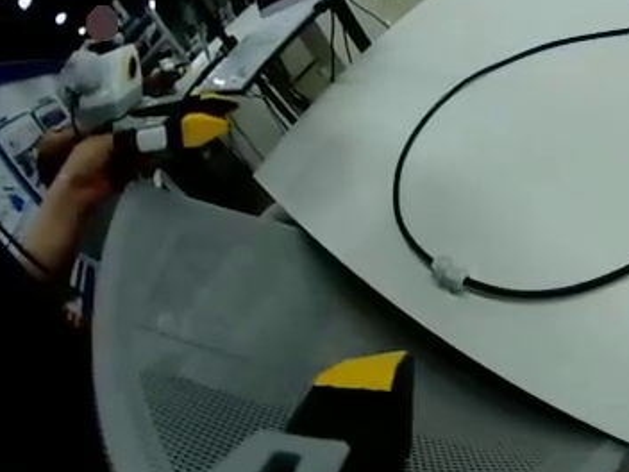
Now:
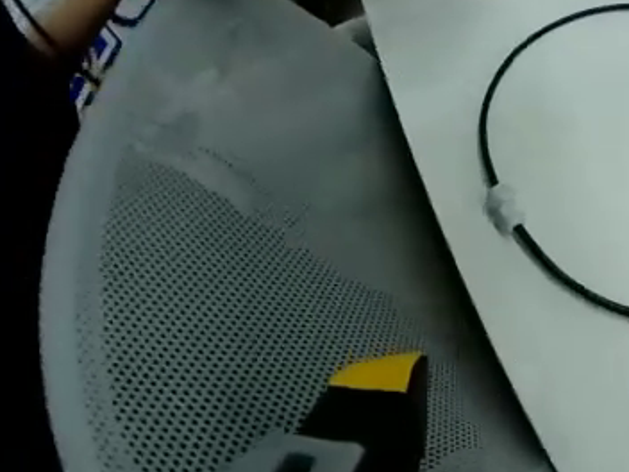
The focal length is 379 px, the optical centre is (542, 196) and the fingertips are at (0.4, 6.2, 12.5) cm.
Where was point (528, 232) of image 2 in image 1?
[477, 279]
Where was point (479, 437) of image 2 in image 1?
[539, 455]
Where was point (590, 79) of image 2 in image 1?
[469, 145]
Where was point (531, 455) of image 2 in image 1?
[587, 440]
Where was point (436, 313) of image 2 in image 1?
[440, 387]
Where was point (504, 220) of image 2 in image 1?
[454, 282]
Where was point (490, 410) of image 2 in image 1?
[530, 428]
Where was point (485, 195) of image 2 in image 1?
[430, 274]
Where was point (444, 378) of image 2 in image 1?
[477, 428]
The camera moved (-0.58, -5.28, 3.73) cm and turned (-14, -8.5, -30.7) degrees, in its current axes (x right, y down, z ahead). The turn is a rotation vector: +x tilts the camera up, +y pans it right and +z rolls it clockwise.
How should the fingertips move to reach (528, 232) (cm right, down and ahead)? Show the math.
Match in image 1: (477, 279)
Lens distortion: small
Without the rotation = (477, 279) rotated by (14, 8.5, 30.7) degrees = (524, 160)
Parallax in y = 160 − 232 = -72 px
Pixels from centre = 160 − 196 = -36 px
Depth = (focal length × move down − pixels from centre × move ahead) ÷ parallax = (379 × (-5.28) − (-36) × 3.73) ÷ (-72) = (-2001.12 − (-134.28)) ÷ (-72) = -1866.84 ÷ (-72) = 25.9 cm
Right of the camera = (x − centre x) × depth ÷ focal length = (528 − 542) × 25.9 ÷ 379 = -1.0 cm
Down from the camera = (y − centre y) × depth ÷ focal length = (232 − 196) × 25.9 ÷ 379 = 2.5 cm
From the fingertips = (right, down, depth) − fingertips = (-1.0, 2.5, 25.9) − (0.4, 6.2, 12.5) = (-1.4, -3.7, 13.4) cm
Is that point where the fingertips would close? no
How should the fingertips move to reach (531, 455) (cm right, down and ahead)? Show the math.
Match in image 1: (587, 440)
Lens distortion: too large to triangulate
Depth by eye ≈ 19.4 cm
Right of the camera ≈ -0.6 cm
Down from the camera ≈ 16.0 cm
From the fingertips = (right, down, depth) − fingertips = (-0.6, 16.0, 19.4) − (0.4, 6.2, 12.5) = (-1.0, 9.8, 6.9) cm
Is that point where the fingertips would close? no
